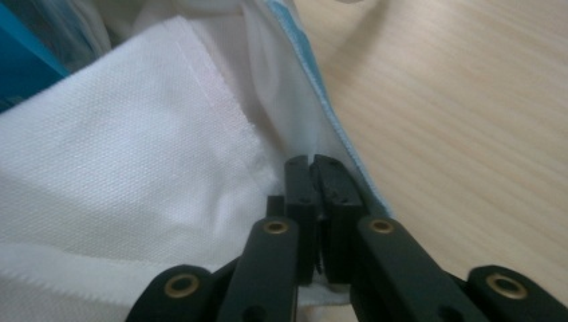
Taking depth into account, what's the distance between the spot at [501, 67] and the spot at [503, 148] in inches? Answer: 2.7 inches
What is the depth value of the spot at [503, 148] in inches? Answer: 6.7 inches
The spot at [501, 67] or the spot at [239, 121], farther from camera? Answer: the spot at [501, 67]
